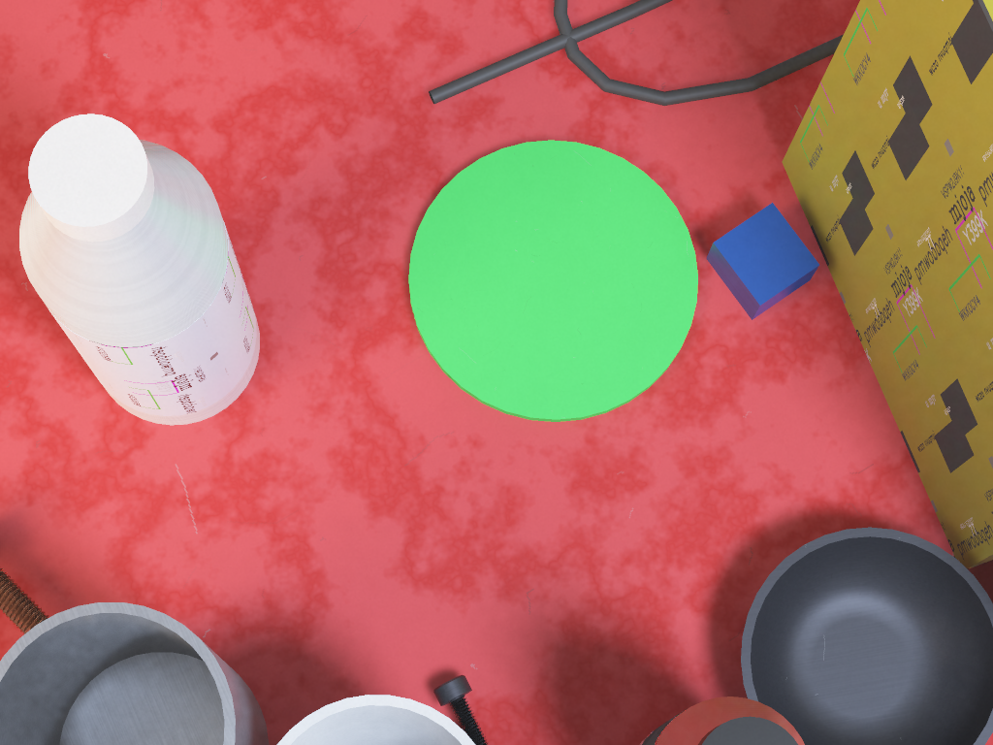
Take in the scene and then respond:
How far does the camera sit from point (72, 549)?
68.7 cm

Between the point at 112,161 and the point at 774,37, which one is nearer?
the point at 112,161

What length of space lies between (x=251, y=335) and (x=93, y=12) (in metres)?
0.140

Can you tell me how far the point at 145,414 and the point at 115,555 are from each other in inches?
1.86

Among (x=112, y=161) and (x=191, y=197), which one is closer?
(x=112, y=161)

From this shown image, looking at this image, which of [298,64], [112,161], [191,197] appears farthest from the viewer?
[298,64]

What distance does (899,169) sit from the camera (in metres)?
0.607

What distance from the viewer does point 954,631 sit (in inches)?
26.63

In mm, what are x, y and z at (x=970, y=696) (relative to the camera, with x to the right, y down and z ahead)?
(152, 104, 668)

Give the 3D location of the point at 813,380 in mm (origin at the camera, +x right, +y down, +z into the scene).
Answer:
(107, 3, 706)

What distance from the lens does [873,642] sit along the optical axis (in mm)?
683

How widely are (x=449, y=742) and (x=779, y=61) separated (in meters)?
0.275

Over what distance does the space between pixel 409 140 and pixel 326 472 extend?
0.394 ft

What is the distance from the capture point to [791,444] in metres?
0.701

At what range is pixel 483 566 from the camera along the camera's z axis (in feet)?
2.261

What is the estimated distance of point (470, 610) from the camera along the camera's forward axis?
26.99 inches

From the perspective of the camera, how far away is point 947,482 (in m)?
0.671

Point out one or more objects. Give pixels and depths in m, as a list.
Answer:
- bottle (138, 270): 0.556 m
- coaster (553, 280): 0.708 m
